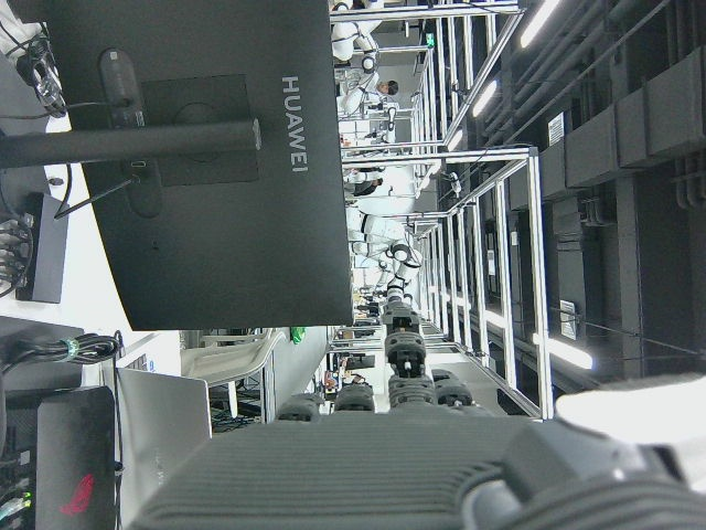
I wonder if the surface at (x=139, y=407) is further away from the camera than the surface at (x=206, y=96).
yes
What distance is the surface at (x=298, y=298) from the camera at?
69.5cm
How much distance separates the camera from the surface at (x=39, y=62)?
67.7cm
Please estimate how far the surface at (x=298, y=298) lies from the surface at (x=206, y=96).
27.8cm
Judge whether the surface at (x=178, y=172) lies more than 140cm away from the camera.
no
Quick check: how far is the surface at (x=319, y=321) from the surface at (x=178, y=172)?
26.9cm
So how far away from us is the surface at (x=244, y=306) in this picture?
70.7cm
